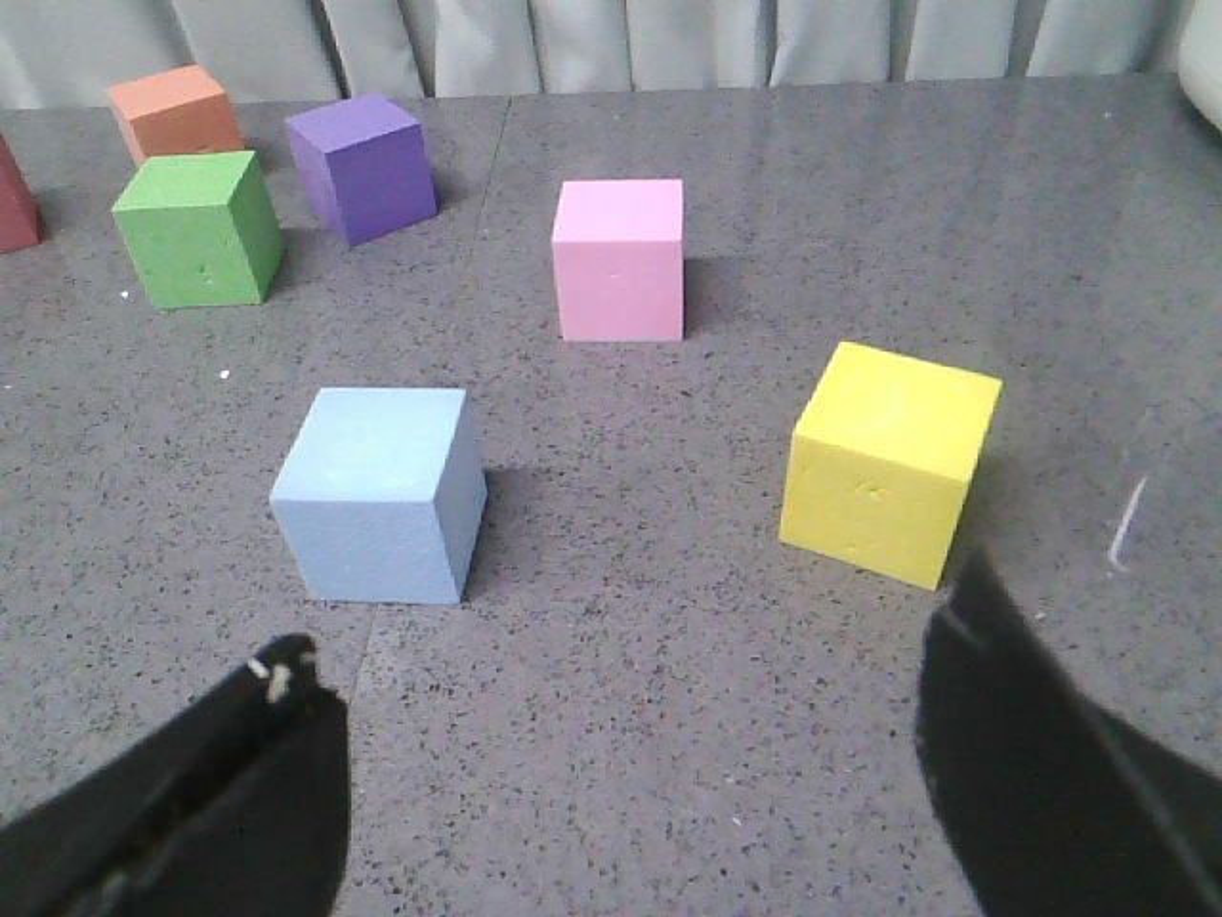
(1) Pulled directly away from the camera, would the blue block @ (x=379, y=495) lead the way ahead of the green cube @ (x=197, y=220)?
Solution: no
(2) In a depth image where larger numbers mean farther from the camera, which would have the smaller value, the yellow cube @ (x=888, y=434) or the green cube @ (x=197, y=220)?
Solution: the yellow cube
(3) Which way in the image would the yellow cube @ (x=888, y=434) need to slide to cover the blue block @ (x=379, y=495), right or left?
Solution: left
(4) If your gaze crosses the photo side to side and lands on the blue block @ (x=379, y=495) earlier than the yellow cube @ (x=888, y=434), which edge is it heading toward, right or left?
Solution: right
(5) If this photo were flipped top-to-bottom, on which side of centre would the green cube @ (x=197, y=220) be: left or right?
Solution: left
